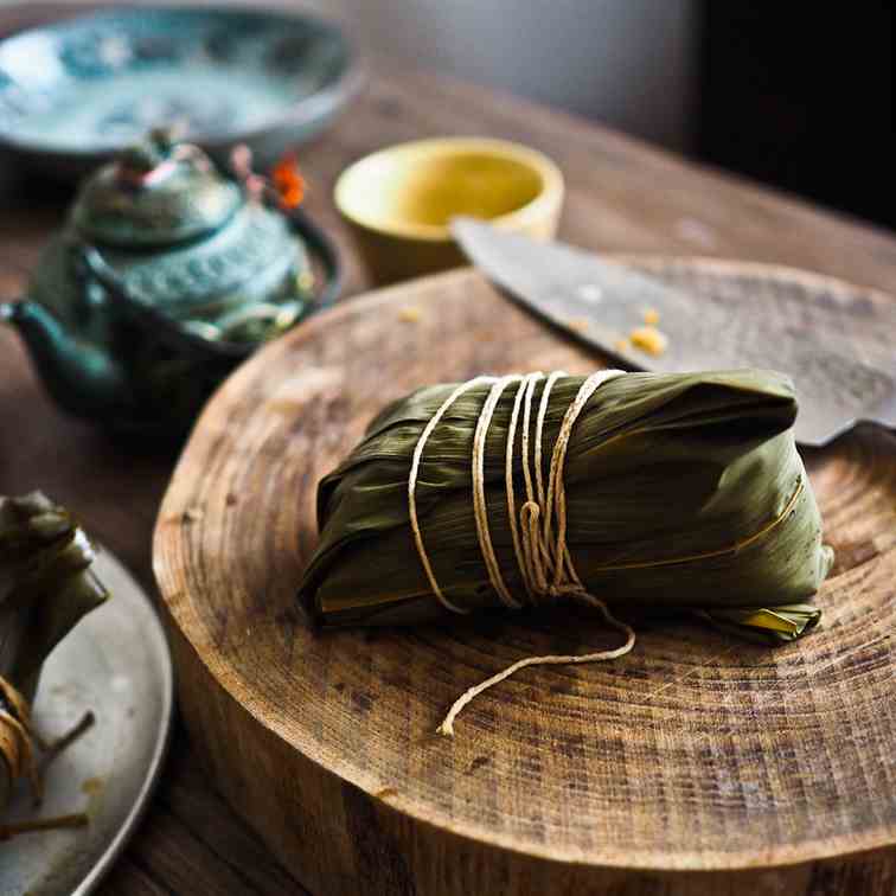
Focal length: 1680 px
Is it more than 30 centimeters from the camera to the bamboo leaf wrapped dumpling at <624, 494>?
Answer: yes
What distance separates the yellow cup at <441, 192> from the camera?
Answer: The yellow cup at <441, 192> sits about 65.3 centimeters away.
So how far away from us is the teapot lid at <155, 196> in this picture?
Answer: 55.0 centimeters.
